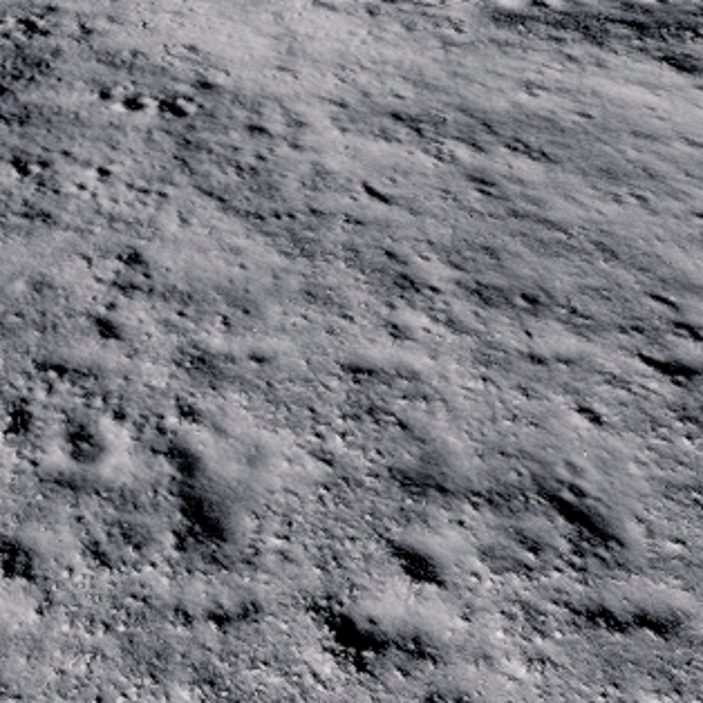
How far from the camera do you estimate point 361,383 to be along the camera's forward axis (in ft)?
30.9

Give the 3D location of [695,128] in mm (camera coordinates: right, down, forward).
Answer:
(7129, -4429, 16462)

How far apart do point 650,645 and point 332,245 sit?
8.07 meters

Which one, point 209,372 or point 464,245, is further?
point 464,245

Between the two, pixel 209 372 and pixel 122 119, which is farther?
pixel 122 119

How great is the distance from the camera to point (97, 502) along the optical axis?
7655 millimetres

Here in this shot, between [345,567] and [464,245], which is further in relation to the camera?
[464,245]

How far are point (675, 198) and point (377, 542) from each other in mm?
9714

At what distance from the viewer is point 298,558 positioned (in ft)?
23.2

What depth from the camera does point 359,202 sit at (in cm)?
1363

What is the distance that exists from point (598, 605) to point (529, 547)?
0.90 meters

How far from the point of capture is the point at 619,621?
655 centimetres

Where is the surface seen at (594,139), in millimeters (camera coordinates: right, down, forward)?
(4915, -4116, 15971)

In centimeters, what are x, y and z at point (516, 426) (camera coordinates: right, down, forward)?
(199, 97, 878)

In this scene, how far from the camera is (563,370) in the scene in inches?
382

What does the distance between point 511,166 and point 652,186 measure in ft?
8.50

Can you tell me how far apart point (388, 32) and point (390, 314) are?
14.0m

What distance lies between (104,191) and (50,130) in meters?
3.46

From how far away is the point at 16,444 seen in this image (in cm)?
839

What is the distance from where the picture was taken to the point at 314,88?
18444mm

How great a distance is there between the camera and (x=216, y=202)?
44.6 feet

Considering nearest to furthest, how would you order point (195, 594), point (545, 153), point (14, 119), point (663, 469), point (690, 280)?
1. point (195, 594)
2. point (663, 469)
3. point (690, 280)
4. point (545, 153)
5. point (14, 119)

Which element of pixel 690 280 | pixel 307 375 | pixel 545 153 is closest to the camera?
pixel 307 375
